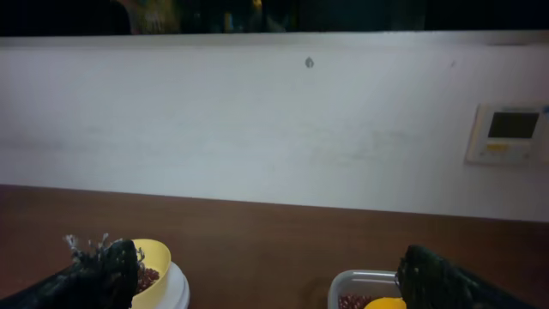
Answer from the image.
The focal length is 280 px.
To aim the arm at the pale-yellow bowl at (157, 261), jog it 17.1 cm to the left and 24.3 cm down.
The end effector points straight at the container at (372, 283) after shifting 13.5 cm to the right and 24.4 cm down.
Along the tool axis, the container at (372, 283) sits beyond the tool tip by 19.7 cm.
